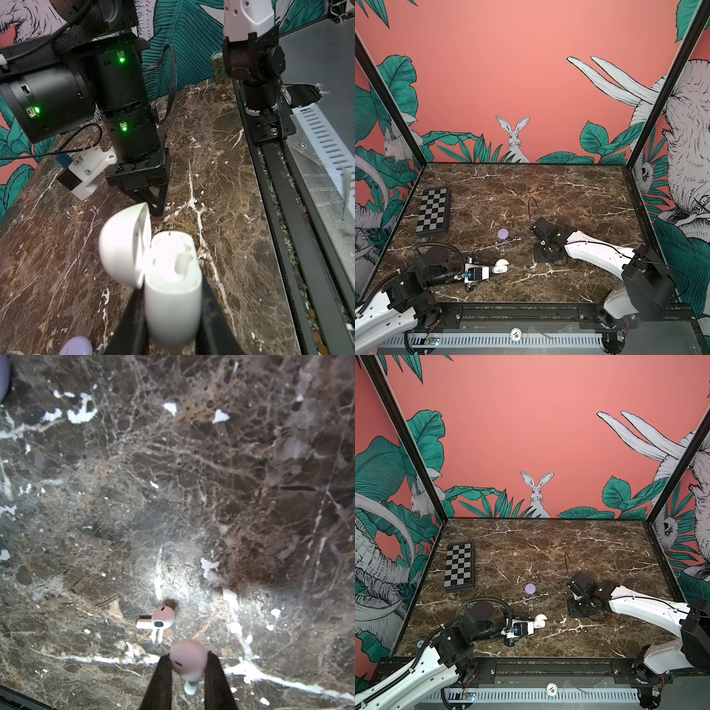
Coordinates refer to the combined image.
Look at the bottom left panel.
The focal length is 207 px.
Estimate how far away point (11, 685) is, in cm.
21.4
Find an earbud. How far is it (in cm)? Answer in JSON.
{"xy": [187, 658], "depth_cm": 8.4}
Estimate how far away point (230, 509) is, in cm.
12.1
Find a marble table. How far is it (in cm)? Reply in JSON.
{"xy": [309, 483], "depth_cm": 10.9}
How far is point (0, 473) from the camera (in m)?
0.15
